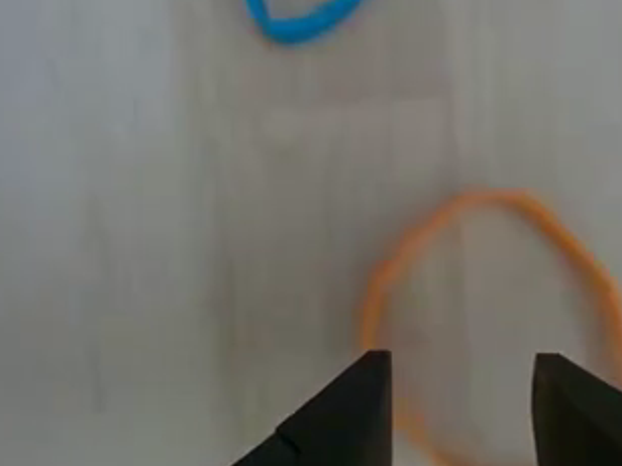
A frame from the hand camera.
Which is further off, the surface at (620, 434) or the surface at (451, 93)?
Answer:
the surface at (451, 93)
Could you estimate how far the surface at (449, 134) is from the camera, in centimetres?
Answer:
12.0 cm
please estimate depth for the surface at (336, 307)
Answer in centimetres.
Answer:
12.1 cm
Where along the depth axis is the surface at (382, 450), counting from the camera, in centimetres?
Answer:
8.4 cm
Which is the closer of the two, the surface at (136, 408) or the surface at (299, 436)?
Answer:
the surface at (299, 436)
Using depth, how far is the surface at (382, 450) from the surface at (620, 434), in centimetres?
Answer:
3.0 cm
